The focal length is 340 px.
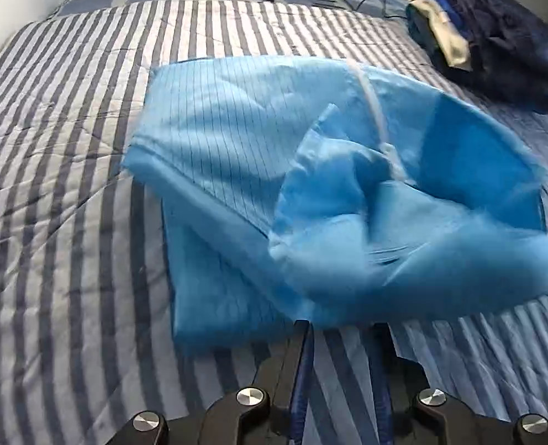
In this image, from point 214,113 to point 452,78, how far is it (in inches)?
17.08

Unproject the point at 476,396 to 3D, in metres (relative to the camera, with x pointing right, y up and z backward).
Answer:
(0.125, -0.111, -0.167)

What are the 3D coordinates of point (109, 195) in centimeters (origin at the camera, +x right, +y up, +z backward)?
(-12.0, 2.1, -22.5)

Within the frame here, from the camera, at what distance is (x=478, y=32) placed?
1.158 feet

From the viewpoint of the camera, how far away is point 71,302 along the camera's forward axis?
0.175 m

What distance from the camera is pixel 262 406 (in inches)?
2.86

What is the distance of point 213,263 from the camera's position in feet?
0.547

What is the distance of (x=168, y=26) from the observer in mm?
402

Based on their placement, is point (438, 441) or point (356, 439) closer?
point (438, 441)

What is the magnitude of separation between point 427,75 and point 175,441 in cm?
52.5

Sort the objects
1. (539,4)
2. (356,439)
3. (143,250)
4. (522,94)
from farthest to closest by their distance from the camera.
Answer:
(539,4) > (522,94) > (143,250) > (356,439)

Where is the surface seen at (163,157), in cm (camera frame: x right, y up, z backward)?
(-6.0, 3.5, -17.3)

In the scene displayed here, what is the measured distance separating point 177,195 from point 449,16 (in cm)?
48.6

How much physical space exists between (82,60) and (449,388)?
0.487 meters

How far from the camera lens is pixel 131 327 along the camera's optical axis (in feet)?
0.563

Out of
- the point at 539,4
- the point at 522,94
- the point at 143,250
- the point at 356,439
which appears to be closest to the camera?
the point at 356,439

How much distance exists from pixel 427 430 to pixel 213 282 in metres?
0.121

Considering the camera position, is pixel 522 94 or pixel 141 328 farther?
pixel 522 94

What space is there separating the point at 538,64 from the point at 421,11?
0.229 metres

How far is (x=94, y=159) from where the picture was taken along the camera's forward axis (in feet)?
0.798

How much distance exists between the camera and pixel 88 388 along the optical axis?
0.482 feet

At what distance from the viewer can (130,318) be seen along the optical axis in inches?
6.89

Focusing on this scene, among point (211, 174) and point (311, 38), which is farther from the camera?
point (311, 38)
